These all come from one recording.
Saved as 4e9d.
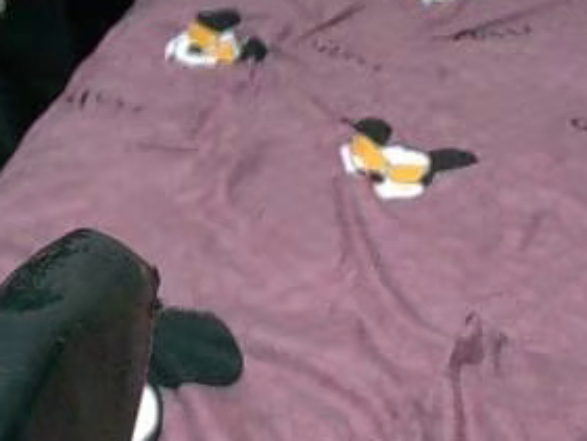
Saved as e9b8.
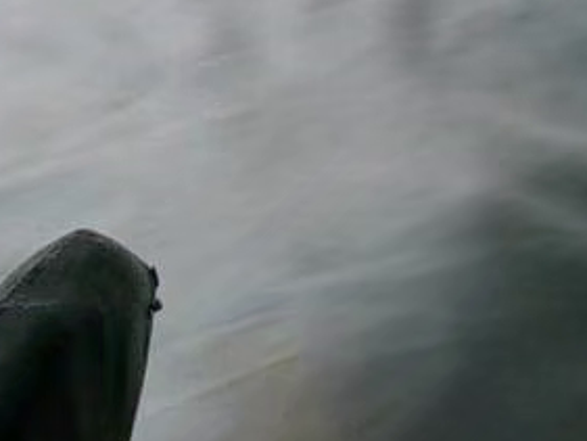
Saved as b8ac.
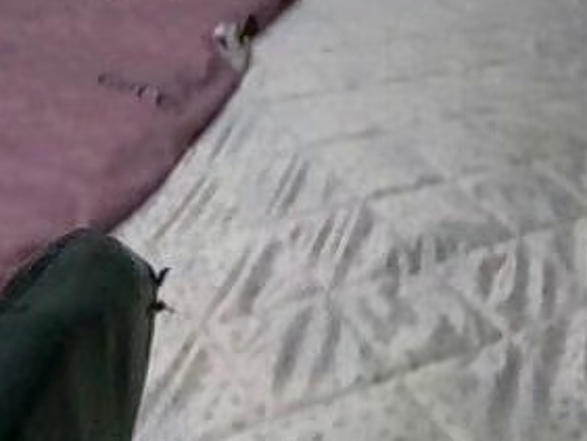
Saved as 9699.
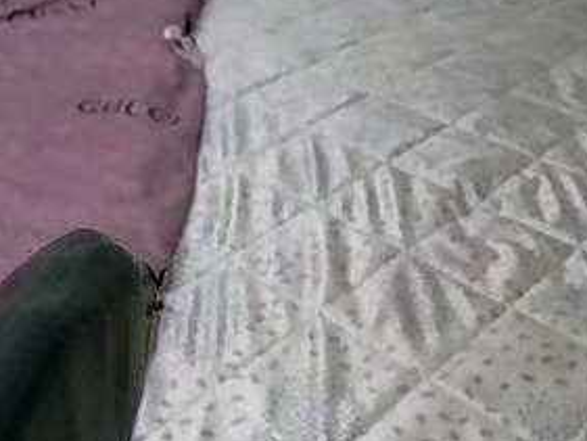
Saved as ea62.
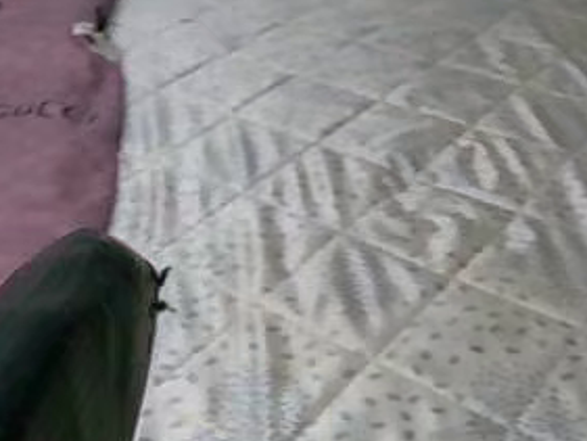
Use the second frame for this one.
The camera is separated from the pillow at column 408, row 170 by 0.191 m.
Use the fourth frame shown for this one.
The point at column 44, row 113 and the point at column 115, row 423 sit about 0.760 m from each other.
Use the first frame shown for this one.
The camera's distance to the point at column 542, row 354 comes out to 0.523 m.
